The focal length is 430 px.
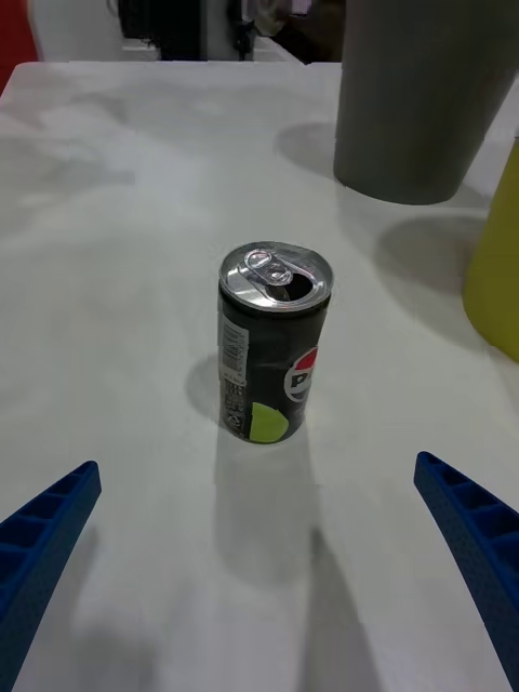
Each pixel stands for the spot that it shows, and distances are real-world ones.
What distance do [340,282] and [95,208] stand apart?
0.833 ft

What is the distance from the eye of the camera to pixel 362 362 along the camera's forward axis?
0.294m

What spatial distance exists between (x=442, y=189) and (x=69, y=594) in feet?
1.613

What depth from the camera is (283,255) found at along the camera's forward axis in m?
0.197

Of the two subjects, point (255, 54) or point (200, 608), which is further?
point (255, 54)

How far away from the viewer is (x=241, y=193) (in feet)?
1.527

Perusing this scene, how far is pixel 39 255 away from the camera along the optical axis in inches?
14.10

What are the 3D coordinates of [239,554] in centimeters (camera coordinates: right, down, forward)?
(-0.7, 9.6, 19.8)

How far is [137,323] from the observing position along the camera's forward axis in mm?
306

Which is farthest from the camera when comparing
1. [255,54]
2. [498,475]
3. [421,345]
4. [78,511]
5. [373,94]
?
[255,54]

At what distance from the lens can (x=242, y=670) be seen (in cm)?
16.6

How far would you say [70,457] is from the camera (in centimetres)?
22.6

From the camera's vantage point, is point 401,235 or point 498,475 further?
point 401,235

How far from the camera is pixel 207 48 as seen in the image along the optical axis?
90.06 inches

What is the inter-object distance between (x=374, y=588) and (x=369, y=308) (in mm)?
204

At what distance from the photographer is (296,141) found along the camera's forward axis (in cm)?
59.1

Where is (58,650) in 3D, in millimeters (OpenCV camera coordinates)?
(-78, 119, 166)

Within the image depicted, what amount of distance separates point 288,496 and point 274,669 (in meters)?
0.074

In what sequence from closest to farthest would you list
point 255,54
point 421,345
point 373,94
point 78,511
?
point 78,511, point 421,345, point 373,94, point 255,54

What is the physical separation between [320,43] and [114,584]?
15.142 ft

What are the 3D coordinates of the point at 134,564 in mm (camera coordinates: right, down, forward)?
(-54, 98, 190)

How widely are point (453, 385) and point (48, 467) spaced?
253 millimetres
